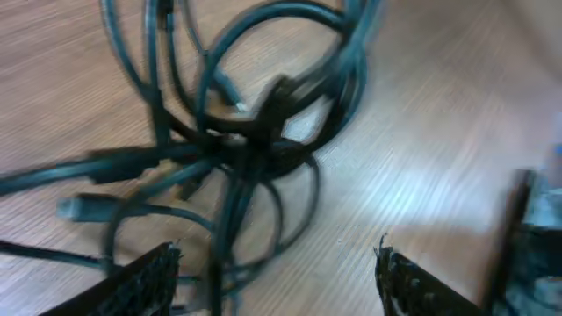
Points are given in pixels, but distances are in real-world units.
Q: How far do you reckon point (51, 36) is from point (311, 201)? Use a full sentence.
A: Going straight from point (51, 36) to point (311, 201) covers 9.2 inches.
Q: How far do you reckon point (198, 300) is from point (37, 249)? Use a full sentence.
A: Going straight from point (198, 300) to point (37, 249) covers 4.1 inches.
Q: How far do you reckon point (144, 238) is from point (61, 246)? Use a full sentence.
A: Going straight from point (144, 238) to point (61, 246) covers 1.8 inches.
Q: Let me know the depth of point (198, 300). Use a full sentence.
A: Point (198, 300) is at a depth of 7.9 inches.
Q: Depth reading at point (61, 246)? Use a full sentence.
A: In camera coordinates, point (61, 246) has a depth of 6.8 inches.
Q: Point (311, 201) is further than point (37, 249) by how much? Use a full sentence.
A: The depth gap between point (37, 249) and the farther point (311, 201) is 3.7 inches.
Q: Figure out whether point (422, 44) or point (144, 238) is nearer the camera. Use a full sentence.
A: Of point (144, 238) and point (422, 44), the lower depth value goes to point (144, 238).
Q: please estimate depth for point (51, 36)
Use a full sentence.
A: The camera is separated from point (51, 36) by 7.7 inches.
